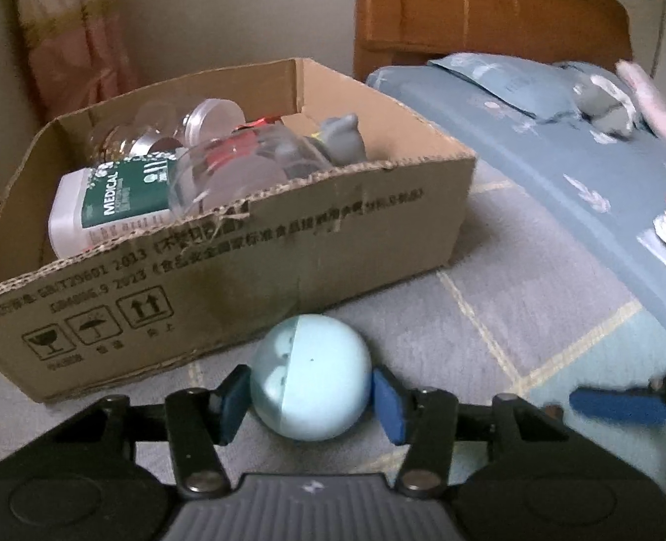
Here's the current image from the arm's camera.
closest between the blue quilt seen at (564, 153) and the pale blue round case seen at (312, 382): pale blue round case
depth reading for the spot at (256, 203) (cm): 12.5
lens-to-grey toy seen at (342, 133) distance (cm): 20.6
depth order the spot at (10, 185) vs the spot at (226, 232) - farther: spot at (10, 185)
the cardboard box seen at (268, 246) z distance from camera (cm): 14.1
